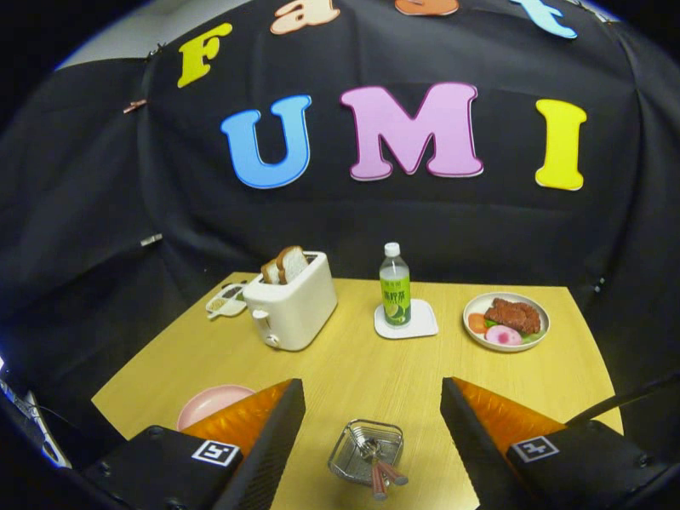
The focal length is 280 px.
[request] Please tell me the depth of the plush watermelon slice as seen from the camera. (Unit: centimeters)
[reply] I don't see a plush watermelon slice.
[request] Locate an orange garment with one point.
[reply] I don't see any orange garment in this image.
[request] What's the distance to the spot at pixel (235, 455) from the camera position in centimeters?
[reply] 6.4 centimeters
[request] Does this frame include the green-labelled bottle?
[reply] Yes
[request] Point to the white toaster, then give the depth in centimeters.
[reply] (291, 305), 53.6 centimeters
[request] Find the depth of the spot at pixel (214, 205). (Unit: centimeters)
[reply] 92.3 centimeters
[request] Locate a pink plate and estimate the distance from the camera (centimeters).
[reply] (208, 403), 43.4 centimeters
